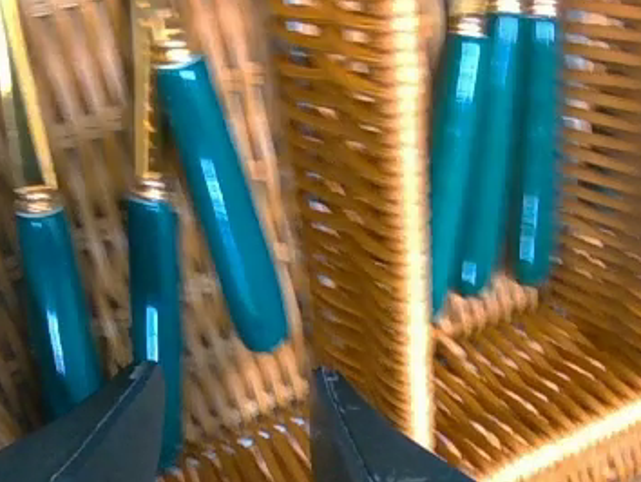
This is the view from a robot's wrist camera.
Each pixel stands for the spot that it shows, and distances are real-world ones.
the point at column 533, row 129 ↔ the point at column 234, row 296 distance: 10 cm.
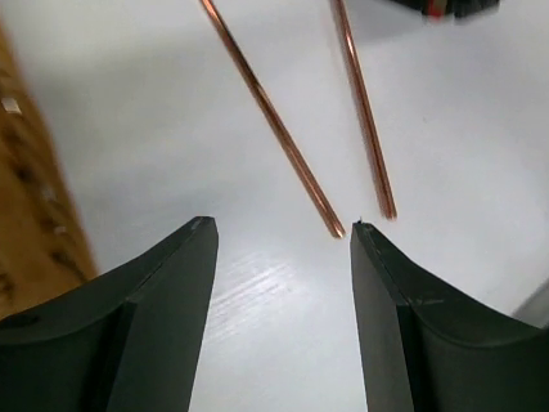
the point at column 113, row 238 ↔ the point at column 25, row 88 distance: 10 cm.
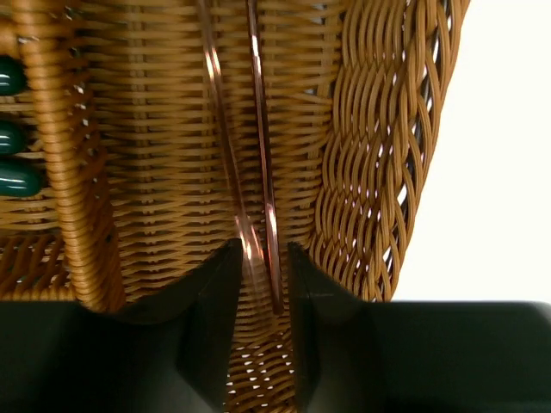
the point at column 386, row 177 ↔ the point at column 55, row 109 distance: 12 cm.
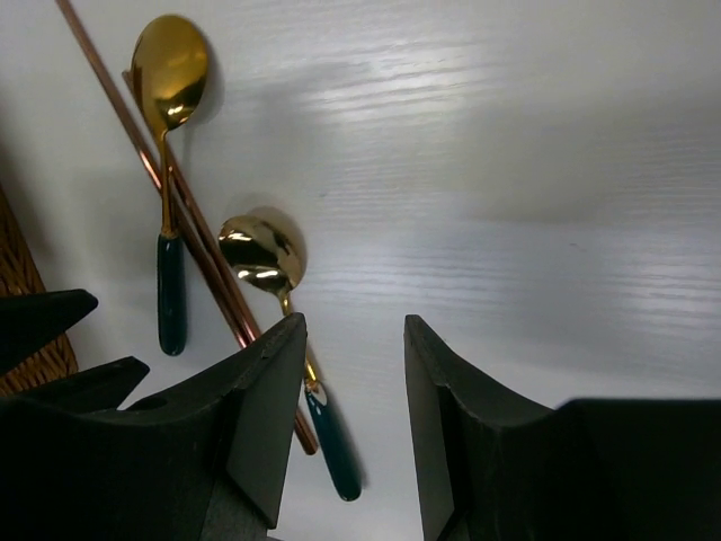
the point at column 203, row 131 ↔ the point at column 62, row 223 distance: 13 cm.
